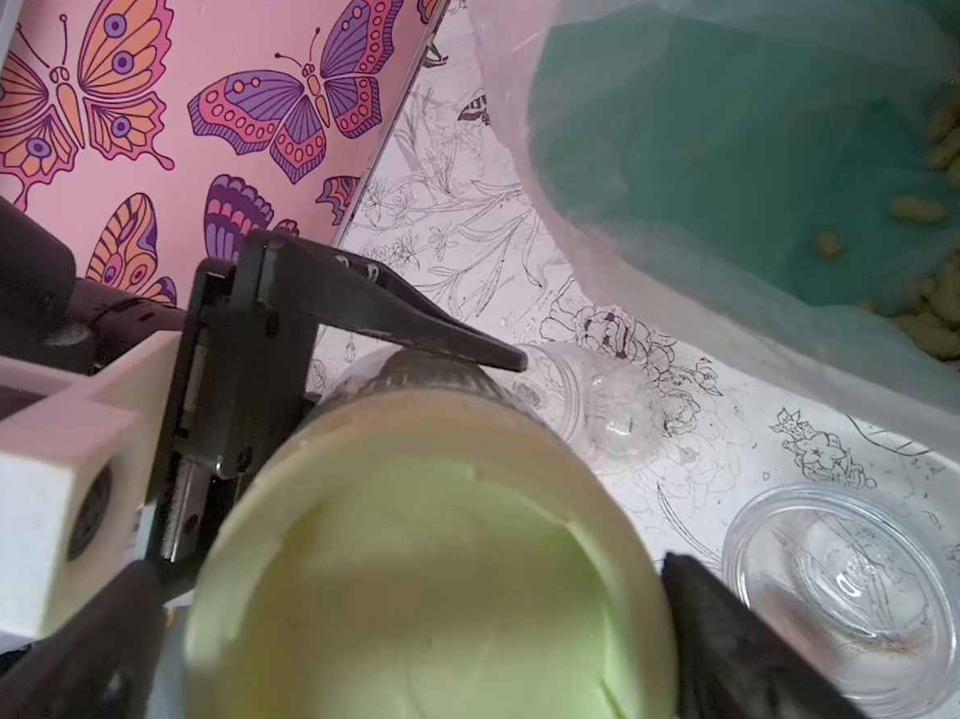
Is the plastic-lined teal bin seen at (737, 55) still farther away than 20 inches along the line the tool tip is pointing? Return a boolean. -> False
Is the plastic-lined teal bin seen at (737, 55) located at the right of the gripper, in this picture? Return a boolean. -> True
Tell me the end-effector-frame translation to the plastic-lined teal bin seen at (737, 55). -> Right by 4.9 inches / up by 2.6 inches / forward by 6.4 inches
